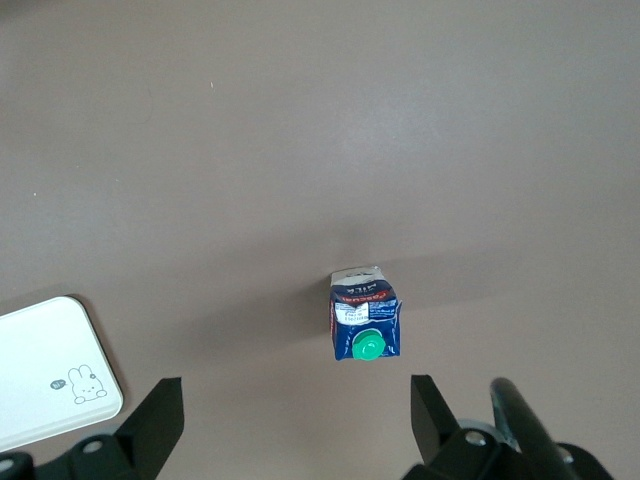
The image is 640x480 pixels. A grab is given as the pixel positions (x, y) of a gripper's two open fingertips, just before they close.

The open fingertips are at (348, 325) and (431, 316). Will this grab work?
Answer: No

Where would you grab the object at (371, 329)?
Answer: [[325, 328], [408, 321]]

